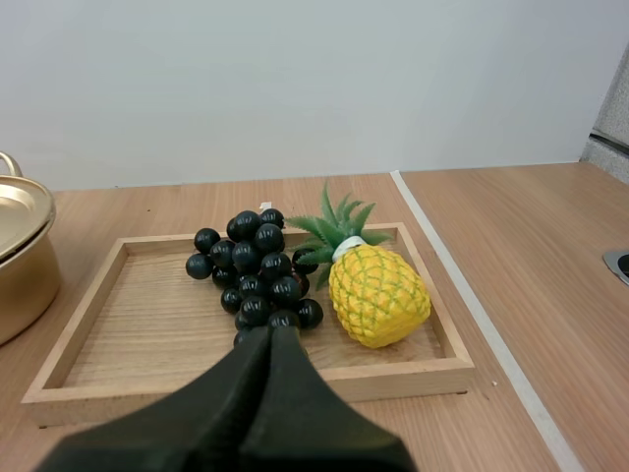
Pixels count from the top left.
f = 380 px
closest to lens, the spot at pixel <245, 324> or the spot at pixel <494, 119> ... The spot at pixel <245, 324>
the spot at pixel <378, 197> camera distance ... 44 cm
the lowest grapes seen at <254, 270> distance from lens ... 28 cm
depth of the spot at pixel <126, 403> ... 22 cm
